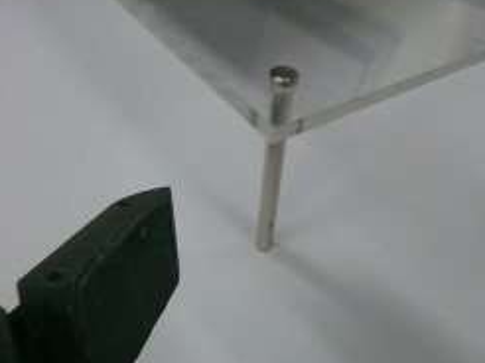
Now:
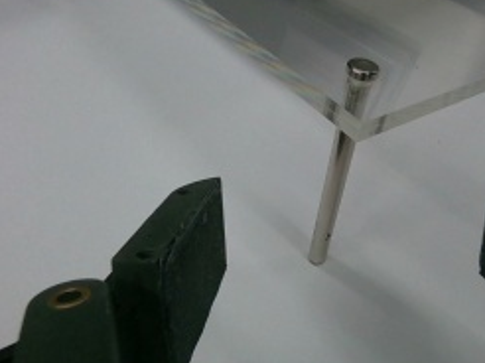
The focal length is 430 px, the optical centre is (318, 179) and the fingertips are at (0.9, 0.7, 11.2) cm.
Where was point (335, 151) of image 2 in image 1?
[268, 151]
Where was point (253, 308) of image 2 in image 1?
[204, 292]
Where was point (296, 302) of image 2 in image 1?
[244, 286]
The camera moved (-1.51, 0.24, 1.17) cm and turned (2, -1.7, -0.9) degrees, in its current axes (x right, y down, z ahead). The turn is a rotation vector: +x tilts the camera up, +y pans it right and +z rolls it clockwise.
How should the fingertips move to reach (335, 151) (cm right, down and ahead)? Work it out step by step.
In image 1: (268, 151)
Lens distortion: small
Without the rotation = (268, 151) rotated by (-2, 1.7, 0.9) degrees = (281, 165)
Shift in x = 281 - 335 = -54 px
Pixels from centre = 281 - 318 = -37 px
Depth = (focal length * move right - pixels from centre * move ahead) / shift = (430 * (-1.51) - (-37) * 1.17) / (-54) = (-649.3 - (-43.29)) / (-54) = -606.01 / (-54) = 11.2 cm
Right of the camera = (x - centre x) * depth / focal length = (335 - 318) * 11.2 / 430 = 0.4 cm
Down from the camera = (y - centre y) * depth / focal length = (151 - 179) * 11.2 / 430 = -0.7 cm
Offset = (right, down, depth) - fingertips = (0.4, -0.7, 11.2) - (0.9, 0.7, 11.2) = (-0.5, -1.4, 0.0) cm
Between the fingers? maybe
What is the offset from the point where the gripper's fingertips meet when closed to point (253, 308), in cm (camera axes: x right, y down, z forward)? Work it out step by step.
In image 1: (204, 292)
Lens distortion: small
Without the rotation = (204, 292) rotated by (-2, 1.7, 0.9) degrees = (215, 306)
Shift in x = 215 - 253 = -38 px
Pixels from centre = 215 - 318 = -103 px
Depth = (focal length * move right - pixels from centre * move ahead) / shift = (430 * (-1.51) - (-103) * 1.17) / (-38) = (-649.3 - (-120.51)) / (-38) = -528.79 / (-38) = 13.9 cm
Right of the camera = (x - centre x) * depth / focal length = (253 - 318) * 13.9 / 430 = -2.1 cm
Down from the camera = (y - centre y) * depth / focal length = (308 - 179) * 13.9 / 430 = 4.2 cm
Offset = (right, down, depth) - fingertips = (-2.1, 4.2, 13.9) - (0.9, 0.7, 11.2) = (-3.0, 3.5, 2.7) cm
Between the fingers? no
